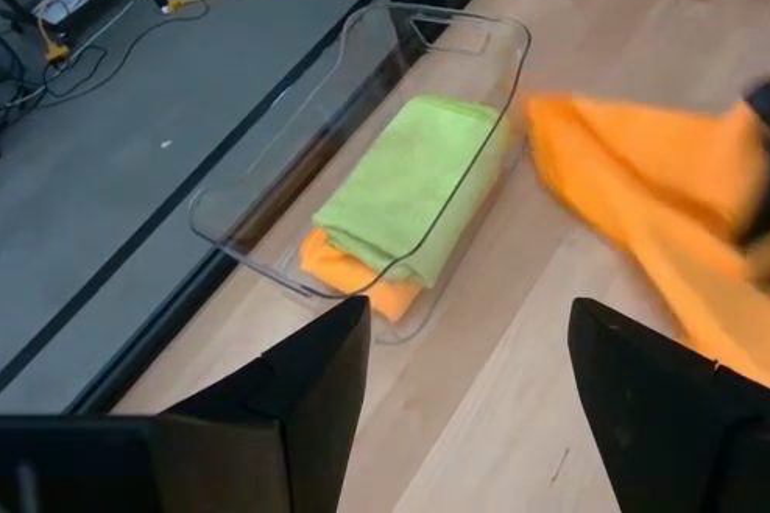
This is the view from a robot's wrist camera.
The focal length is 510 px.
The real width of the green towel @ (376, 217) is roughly 103 millimeters.
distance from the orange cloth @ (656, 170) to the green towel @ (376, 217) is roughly 217 millimeters
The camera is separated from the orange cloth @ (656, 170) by 385 millimeters.
